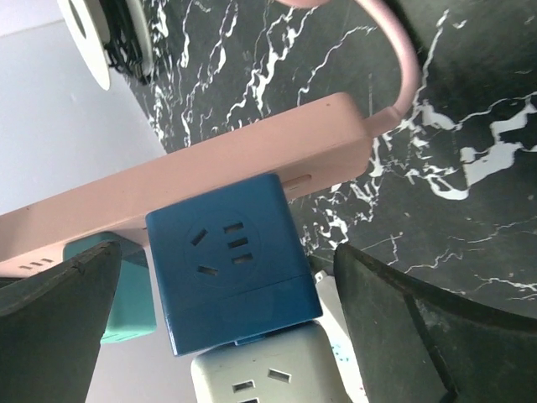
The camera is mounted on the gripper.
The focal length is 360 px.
(1) Any idea how wide the blue cube plug seen at <234, 277> is? Answer in a sentence.
Solution: The span of the blue cube plug seen at <234, 277> from edge to edge is 2.2 inches.
(2) What's the depth to the slim pink bar seen at <308, 144>? Answer in a sentence.
Solution: The distance between the lens and the slim pink bar seen at <308, 144> is 5.8 inches.
(3) What's the depth to the blue cube plug seen at <234, 277>? Answer in a sentence.
Solution: The distance from the camera to the blue cube plug seen at <234, 277> is 5.3 inches.
